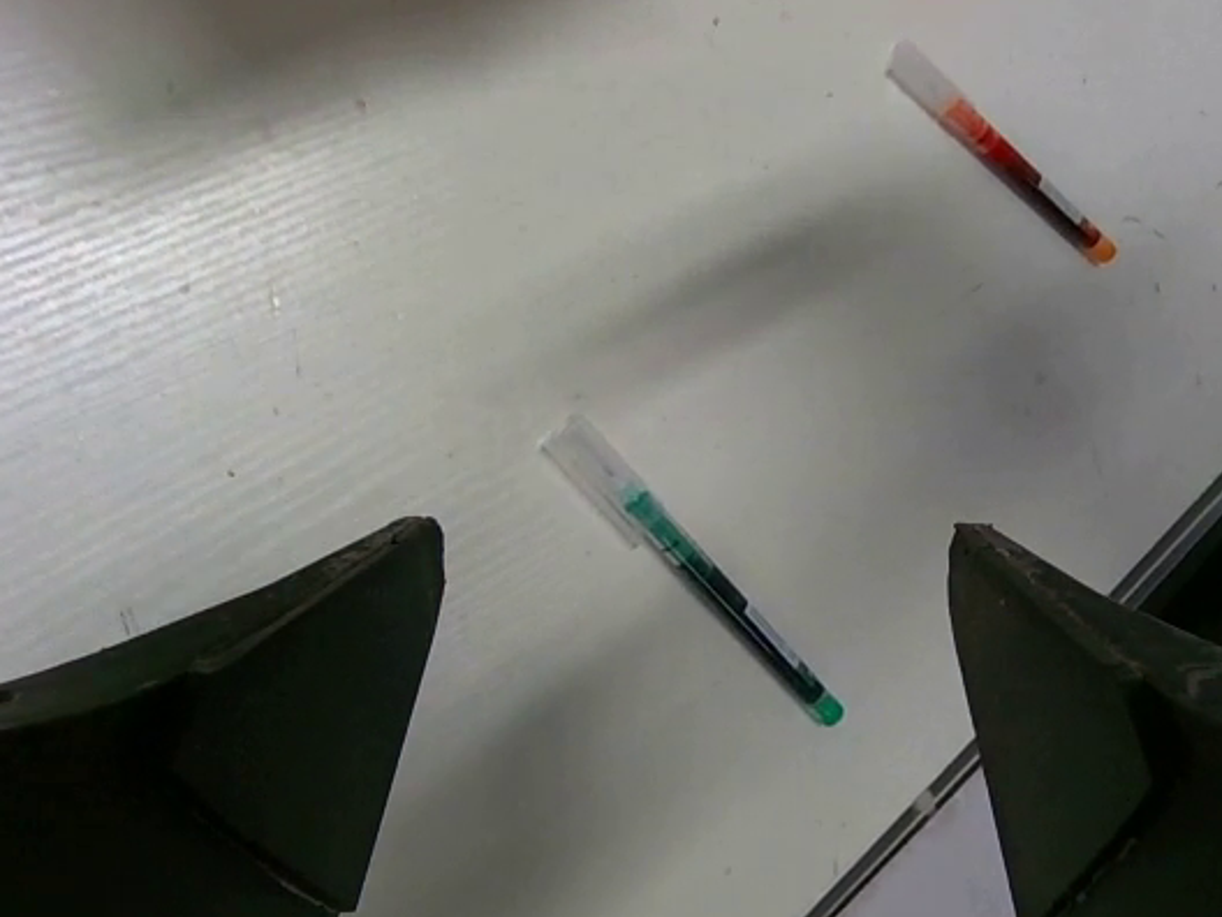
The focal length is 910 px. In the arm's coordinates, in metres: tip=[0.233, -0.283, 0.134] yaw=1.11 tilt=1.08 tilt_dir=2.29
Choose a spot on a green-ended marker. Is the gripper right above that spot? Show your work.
Green-ended marker: pixel (579, 448)
Spot straight below the gripper: (452, 525)
Gap right in the image ≈ 0.036 m
Gap up in the image ≈ 0.022 m
Image right, in the arm's axes = (cos(yaw), sin(yaw)) = (cos(1.11), sin(1.11)) = (0.445, 0.896)
Image up, in the arm's axes = (-sin(yaw), cos(yaw)) = (-0.896, 0.445)
Move = gap right × image right + gap up × image up = 0.036 × (0.445, 0.896) + 0.022 × (-0.896, 0.445) = (-0.004, 0.042) m
Target = tip + move = (0.233, -0.283) + (-0.004, 0.042) = (0.229, -0.241) m
Distance to move = √((-0.004)² + 0.042²) = 0.042 m
Lined up (within 0.02 m)? 0.042 ≥ 0.02, so no
